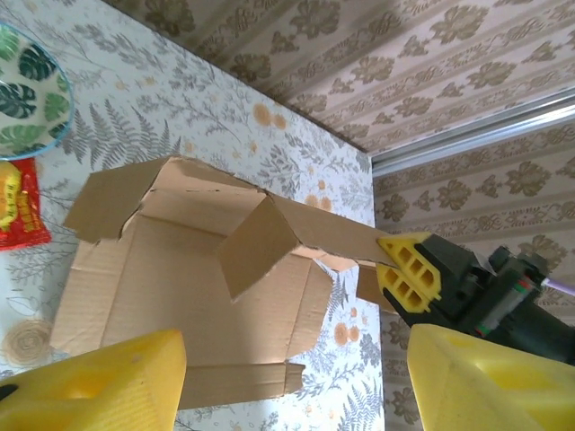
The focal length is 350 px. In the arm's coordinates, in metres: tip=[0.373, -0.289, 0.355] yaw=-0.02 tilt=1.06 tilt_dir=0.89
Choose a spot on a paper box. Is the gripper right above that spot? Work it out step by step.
Paper box: at (254, 278)
Where the gripper would land: (21, 336)
Gap right in the image ≈ 0.058 m
Gap up in the image ≈ 0.032 m
Image right, in the arm's axes = (cos(yaw), sin(yaw)) = (cos(-0.02), sin(-0.02)) = (1.000, -0.020)
Image up, in the arm's axes = (-sin(yaw), cos(yaw)) = (0.020, 1.000)
Move = gap right · image right + gap up · image up = 0.058 · (1.000, -0.020) + 0.032 · (0.020, 1.000) = (0.059, 0.031) m
Goal = tip + move = (0.373, -0.289) + (0.059, 0.031) = (0.432, -0.258) m
Length of the move = √(0.059² + 0.031²) = 0.067 m
Lined up (within 0.02 m)? 0.067 ≥ 0.02, so no
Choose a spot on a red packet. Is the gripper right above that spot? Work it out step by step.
Red packet: at (22, 229)
Where the gripper would land: (21, 336)
Gap right in the image ≈ -0.019 m
Gap up in the image ≈ 0.094 m
Image right, in the arm's axes = (cos(yaw), sin(yaw)) = (cos(-0.02), sin(-0.02)) = (1.000, -0.020)
Image up, in the arm's axes = (-sin(yaw), cos(yaw)) = (0.020, 1.000)
Move = gap right · image right + gap up · image up = -0.019 · (1.000, -0.020) + 0.094 · (0.020, 1.000) = (-0.017, 0.094) m
Goal = tip + move = (0.373, -0.289) + (-0.017, 0.094) = (0.356, -0.195) m
Length of the move = √((-0.017)² + 0.094²) = 0.096 m
Lined up (within 0.02 m)? 0.096 ≥ 0.02, so no
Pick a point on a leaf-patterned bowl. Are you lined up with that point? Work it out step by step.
Leaf-patterned bowl: at (37, 102)
Where the gripper would land: (21, 336)
Gap right in the image ≈ -0.033 m, ignoring height (the point only appears right of the landing spot because of the viewpoint)
Gap up in the image ≈ 0.214 m
Image right, in the arm's axes = (cos(yaw), sin(yaw)) = (cos(-0.02), sin(-0.02)) = (1.000, -0.020)
Image up, in the arm's axes = (-sin(yaw), cos(yaw)) = (0.020, 1.000)
Move = gap right · image right + gap up · image up = -0.033 · (1.000, -0.020) + 0.214 · (0.020, 1.000) = (-0.029, 0.215) m
Goal = tip + move = (0.373, -0.289) + (-0.029, 0.215) = (0.344, -0.074) m
Length of the move = √((-0.029)² + 0.215²) = 0.217 m
Lined up (within 0.02 m)? 0.217 ≥ 0.02, so no
